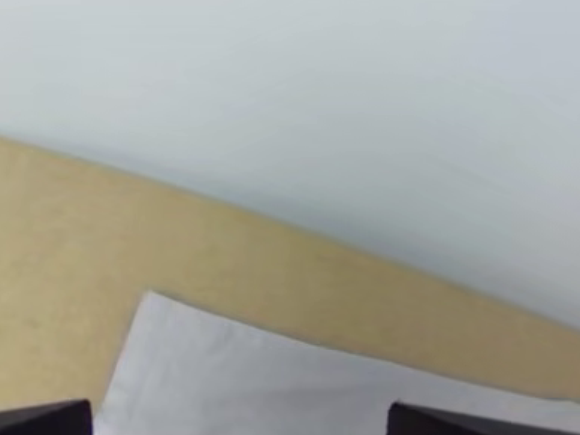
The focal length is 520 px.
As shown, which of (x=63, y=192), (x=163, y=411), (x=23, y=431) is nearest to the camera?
(x=23, y=431)

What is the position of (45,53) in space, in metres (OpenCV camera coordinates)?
(-0.210, -0.152, 0.406)

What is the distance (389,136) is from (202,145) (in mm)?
179

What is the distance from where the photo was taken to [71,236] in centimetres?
39.2

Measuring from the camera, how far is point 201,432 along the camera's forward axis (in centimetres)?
31.8

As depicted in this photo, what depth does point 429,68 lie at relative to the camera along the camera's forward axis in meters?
0.45

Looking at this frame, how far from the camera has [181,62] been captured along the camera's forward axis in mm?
429

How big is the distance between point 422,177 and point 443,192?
3.4 cm

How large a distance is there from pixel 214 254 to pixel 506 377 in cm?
33.7

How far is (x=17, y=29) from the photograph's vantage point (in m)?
0.39

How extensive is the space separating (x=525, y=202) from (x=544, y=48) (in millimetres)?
189

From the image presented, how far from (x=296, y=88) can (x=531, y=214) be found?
0.32 m

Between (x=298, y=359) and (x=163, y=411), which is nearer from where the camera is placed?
(x=163, y=411)

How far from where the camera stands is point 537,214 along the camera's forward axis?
0.57 meters

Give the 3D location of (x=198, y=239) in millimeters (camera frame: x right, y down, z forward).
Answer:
(-81, 19, 453)

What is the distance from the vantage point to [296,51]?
433 millimetres

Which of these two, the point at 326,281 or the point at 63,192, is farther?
the point at 326,281

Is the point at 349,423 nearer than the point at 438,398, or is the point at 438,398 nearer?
the point at 349,423

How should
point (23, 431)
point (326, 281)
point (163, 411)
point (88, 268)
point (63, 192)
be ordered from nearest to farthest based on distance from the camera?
point (23, 431) → point (163, 411) → point (88, 268) → point (63, 192) → point (326, 281)

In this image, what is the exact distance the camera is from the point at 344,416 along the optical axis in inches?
14.94

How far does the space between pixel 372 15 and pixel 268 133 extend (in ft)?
0.49

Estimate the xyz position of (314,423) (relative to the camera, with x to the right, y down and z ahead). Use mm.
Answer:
(20, 152, 363)

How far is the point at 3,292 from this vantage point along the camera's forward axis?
12.85 inches
